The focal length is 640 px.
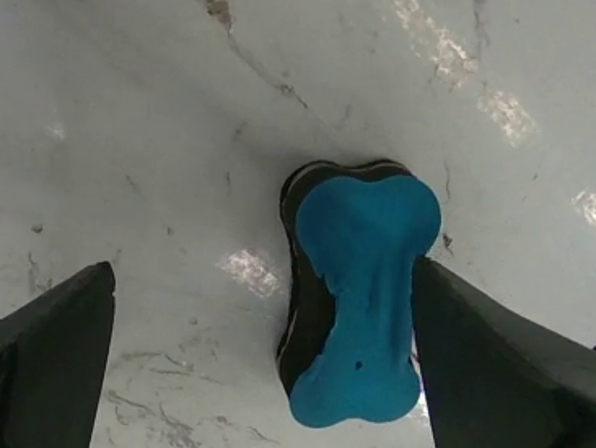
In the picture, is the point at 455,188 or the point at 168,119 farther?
the point at 455,188

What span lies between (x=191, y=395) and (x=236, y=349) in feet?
0.067

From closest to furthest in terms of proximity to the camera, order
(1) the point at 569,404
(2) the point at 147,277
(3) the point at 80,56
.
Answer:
(1) the point at 569,404
(3) the point at 80,56
(2) the point at 147,277

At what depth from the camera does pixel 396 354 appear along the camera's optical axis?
6.90 inches

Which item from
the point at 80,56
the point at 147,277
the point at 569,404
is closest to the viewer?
the point at 569,404

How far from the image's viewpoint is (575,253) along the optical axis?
0.198 m

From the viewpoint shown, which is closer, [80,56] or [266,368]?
[80,56]

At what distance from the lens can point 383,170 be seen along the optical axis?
170 mm

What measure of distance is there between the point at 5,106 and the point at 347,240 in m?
0.092

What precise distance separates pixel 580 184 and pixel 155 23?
0.422 ft

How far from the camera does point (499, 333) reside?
0.355 feet

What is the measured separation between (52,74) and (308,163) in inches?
2.73

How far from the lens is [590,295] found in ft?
0.670

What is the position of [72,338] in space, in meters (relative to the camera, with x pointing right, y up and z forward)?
(-0.041, -0.021, 0.115)

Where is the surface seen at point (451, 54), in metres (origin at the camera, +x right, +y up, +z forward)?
(0.041, 0.045, 0.169)

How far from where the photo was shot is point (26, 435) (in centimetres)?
9.5

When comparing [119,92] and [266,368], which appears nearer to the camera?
[119,92]

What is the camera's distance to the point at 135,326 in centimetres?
18.3

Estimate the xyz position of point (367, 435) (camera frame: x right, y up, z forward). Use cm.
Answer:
(2.2, -6.8, 21.0)

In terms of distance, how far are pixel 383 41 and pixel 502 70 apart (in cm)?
3.4

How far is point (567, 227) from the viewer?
0.194m

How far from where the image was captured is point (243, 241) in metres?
0.179
